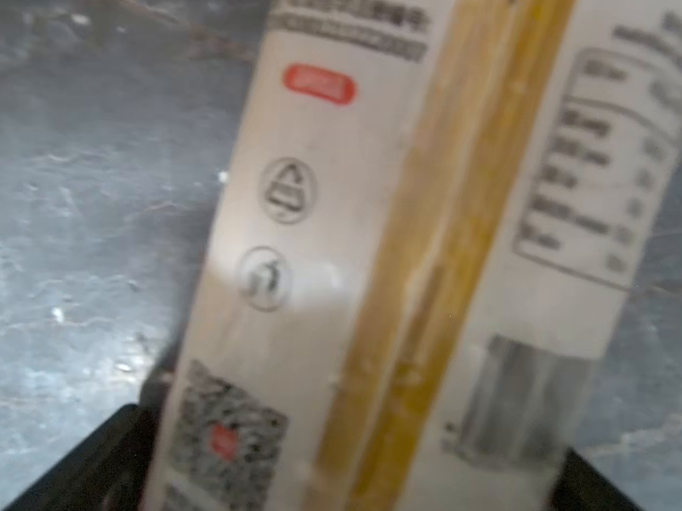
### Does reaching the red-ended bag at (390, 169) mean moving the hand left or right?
Right, as far as I can tell.

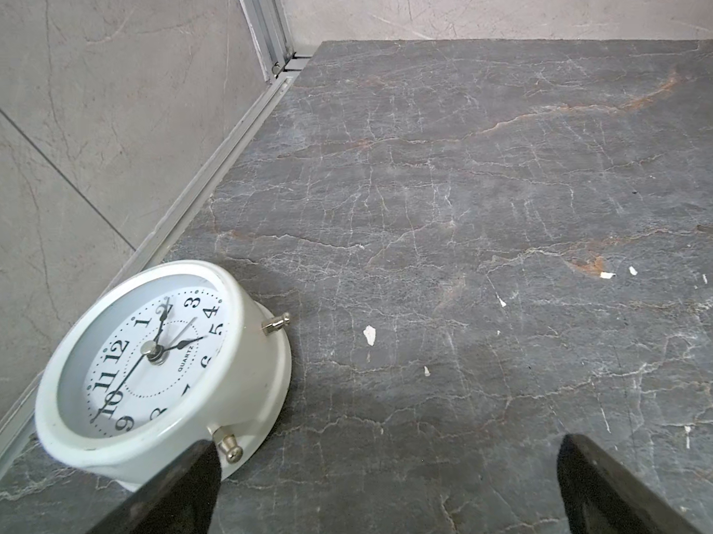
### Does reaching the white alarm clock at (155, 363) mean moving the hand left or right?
Left, as far as I can tell.

